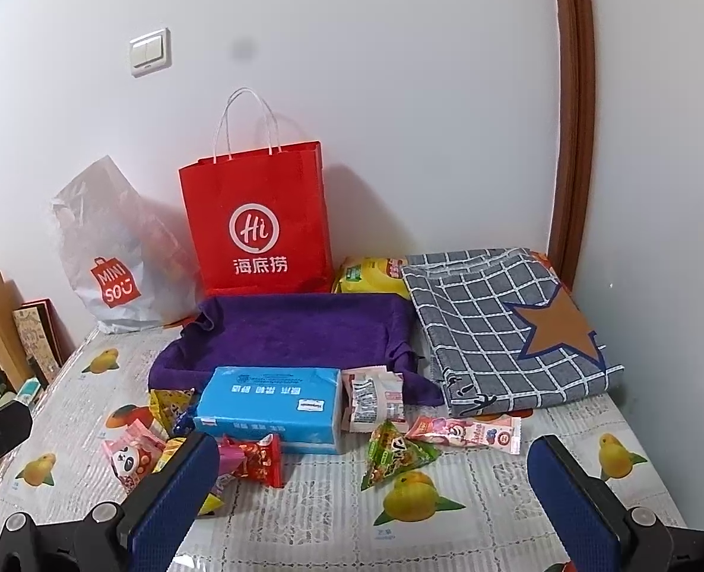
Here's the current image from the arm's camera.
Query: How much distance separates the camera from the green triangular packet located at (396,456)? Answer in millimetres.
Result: 315 mm
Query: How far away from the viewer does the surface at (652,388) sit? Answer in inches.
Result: 16.2 in
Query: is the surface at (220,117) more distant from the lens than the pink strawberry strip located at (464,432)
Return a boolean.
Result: true
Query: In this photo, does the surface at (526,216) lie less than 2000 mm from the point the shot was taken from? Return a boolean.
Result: true
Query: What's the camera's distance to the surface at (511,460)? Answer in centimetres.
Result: 32.7 cm
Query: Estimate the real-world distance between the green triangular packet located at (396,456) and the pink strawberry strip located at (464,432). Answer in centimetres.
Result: 7.9 cm
